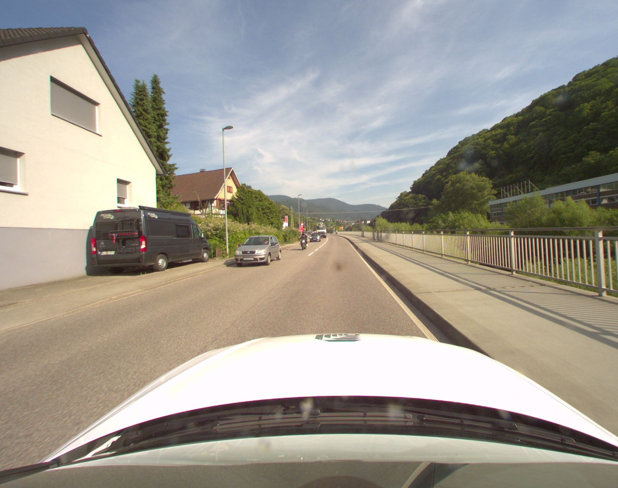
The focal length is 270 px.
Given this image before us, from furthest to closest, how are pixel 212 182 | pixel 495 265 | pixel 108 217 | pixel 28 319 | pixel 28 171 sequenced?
pixel 212 182
pixel 108 217
pixel 28 171
pixel 495 265
pixel 28 319

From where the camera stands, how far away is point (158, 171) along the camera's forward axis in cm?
1534

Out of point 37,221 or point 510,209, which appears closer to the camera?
point 37,221

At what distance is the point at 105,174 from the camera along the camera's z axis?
39.7ft

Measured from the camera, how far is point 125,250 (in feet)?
35.1

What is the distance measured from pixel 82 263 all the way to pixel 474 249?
14.2 m

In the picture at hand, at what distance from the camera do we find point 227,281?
9090 millimetres

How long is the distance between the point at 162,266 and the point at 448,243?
11706 mm

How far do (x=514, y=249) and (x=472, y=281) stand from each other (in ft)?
5.43

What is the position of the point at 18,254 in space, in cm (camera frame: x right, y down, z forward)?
(-855, 27, 897)

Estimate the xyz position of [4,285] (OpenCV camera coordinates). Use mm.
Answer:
(-8552, 1148, 8634)

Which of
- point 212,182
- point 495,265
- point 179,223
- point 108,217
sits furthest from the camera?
point 212,182

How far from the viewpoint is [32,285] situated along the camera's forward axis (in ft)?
30.6

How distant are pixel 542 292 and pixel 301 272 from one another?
287 inches

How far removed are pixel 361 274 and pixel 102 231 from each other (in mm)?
9612

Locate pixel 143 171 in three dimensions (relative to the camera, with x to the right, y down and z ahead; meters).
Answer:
(-8.23, -3.65, 14.40)

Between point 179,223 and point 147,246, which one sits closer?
point 147,246

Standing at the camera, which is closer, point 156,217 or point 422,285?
point 422,285

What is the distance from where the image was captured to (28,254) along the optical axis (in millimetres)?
9233

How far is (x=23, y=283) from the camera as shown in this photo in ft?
29.9

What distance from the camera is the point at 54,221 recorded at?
395 inches

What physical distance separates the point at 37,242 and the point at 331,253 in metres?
14.1

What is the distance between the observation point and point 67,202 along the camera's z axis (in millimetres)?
10486
